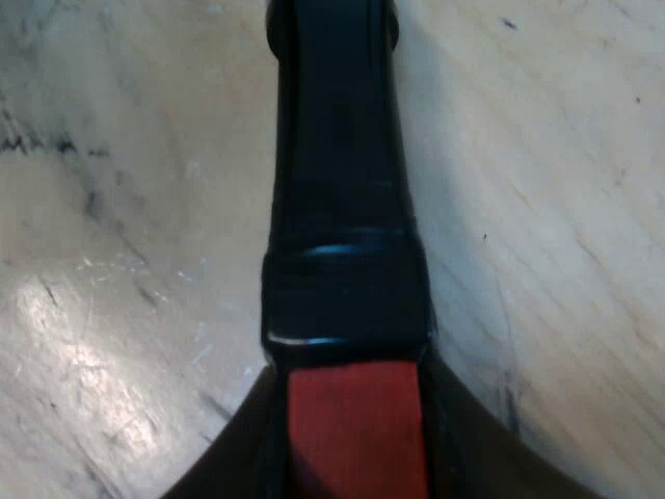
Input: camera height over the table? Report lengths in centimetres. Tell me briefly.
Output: The camera is at 13.0 centimeters.
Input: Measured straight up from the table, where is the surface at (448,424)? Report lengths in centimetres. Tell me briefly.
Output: It's 4.4 centimeters up.
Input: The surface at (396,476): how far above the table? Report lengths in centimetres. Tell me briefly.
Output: It's 3.8 centimeters up.
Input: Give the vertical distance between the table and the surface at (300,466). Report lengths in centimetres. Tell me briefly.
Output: It's 3.9 centimeters up.
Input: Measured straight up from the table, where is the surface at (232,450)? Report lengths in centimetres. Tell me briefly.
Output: It's 4.9 centimeters up.
